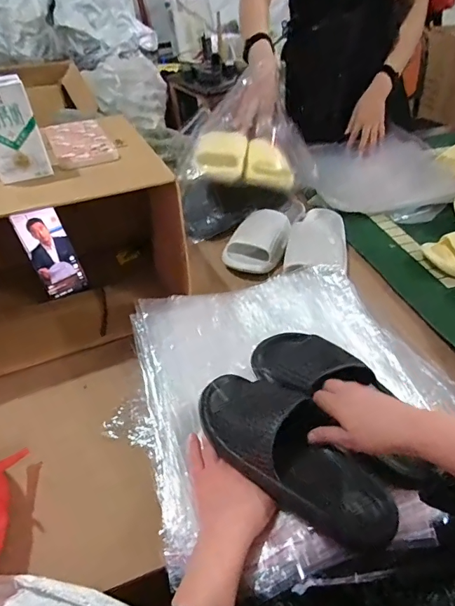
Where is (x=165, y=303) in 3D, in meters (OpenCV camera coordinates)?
(-0.094, 0.005, 0.651)

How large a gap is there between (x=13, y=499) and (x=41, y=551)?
0.085m

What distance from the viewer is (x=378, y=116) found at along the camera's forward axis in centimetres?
124.0

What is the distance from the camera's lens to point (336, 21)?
1.223 metres

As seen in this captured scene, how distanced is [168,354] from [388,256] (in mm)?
522

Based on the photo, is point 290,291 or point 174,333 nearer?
point 174,333

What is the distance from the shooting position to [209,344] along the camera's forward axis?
2.040 feet

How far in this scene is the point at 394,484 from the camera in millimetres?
456

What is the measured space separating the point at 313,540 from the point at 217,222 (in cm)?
68.3

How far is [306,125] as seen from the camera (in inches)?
53.57

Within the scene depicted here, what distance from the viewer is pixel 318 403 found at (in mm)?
471

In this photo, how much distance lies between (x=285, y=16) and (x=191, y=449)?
1.253m

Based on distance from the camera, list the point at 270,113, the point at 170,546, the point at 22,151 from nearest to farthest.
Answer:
the point at 170,546 → the point at 22,151 → the point at 270,113

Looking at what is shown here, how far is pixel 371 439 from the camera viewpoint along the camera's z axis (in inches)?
15.87

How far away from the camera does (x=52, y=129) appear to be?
2.337 ft

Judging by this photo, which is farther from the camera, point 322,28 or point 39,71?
point 39,71

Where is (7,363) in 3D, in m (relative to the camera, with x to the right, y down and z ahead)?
(-0.355, 0.103, 0.685)

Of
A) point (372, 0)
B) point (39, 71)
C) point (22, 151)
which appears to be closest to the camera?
point (22, 151)

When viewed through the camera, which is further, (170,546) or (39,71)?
(39,71)

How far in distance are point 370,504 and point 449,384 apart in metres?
0.252

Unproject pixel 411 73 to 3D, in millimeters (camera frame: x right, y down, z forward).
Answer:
(950, -1154, 2244)

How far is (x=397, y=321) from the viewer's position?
715 millimetres

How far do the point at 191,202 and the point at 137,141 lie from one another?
24.0 cm
